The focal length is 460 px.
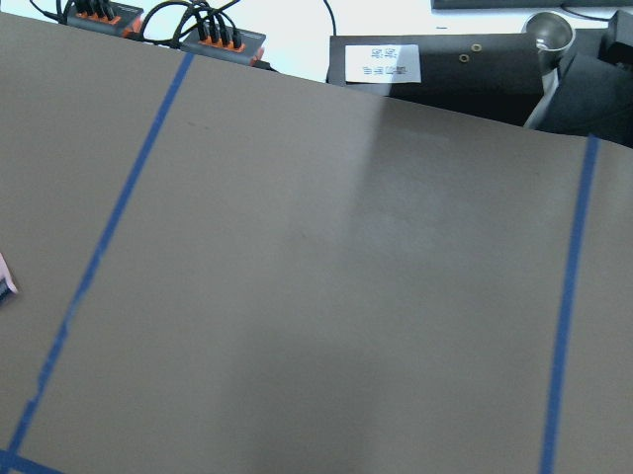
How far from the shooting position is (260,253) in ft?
1.33

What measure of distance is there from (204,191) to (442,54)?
0.29 metres

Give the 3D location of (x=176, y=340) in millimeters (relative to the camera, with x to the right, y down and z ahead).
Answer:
(-119, 88, 385)

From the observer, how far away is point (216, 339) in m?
0.38

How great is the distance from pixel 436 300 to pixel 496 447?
0.12m

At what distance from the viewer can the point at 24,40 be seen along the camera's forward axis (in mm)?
494

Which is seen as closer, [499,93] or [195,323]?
[195,323]

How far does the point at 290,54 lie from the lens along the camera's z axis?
0.59 metres

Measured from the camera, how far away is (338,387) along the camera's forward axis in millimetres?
367

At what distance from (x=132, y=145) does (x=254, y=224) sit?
150 mm

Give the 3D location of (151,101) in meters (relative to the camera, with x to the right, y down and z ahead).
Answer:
(-0.167, -0.136, 0.461)

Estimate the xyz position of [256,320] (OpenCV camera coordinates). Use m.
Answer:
(-0.052, 0.072, 0.387)

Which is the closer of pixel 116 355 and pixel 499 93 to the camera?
pixel 116 355

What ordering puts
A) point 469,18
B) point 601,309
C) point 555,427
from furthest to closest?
1. point 469,18
2. point 601,309
3. point 555,427

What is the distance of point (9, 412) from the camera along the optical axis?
37.4 centimetres

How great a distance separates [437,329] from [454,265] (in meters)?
0.06

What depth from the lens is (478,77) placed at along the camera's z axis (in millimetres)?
481

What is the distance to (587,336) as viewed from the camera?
37.0 cm

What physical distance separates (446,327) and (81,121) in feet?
1.31

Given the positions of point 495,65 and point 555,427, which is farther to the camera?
point 495,65

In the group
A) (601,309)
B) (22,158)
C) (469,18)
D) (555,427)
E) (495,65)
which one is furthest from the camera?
(469,18)

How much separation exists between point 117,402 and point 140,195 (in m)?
0.18

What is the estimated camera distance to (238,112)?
0.45 metres
